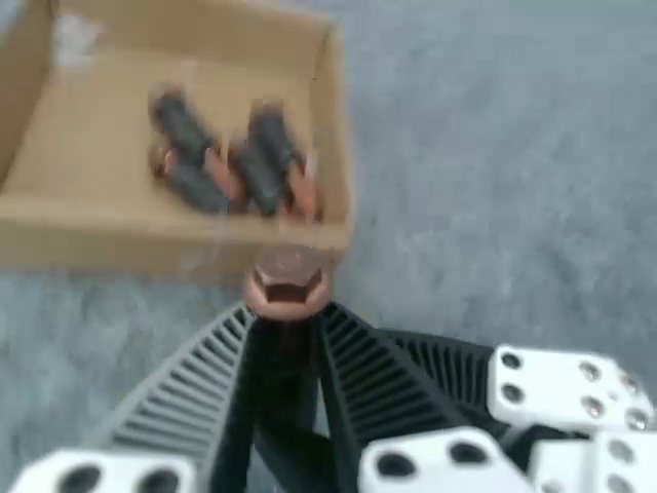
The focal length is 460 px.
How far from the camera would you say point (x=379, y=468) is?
0.072 m

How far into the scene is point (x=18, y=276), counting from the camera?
0.193 m

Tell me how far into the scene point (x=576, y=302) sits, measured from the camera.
0.261 m

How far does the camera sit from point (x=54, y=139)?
0.238 m

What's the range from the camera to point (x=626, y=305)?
0.270 m

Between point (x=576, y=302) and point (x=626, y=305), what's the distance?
0.035 m

